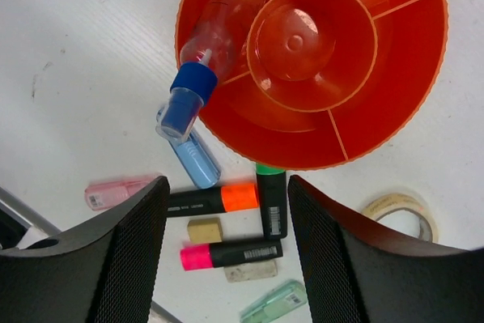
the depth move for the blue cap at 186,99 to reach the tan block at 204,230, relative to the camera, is farther
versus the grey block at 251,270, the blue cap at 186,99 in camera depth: closer
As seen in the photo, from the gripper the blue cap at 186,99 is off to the left.
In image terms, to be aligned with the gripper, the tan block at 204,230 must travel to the right.
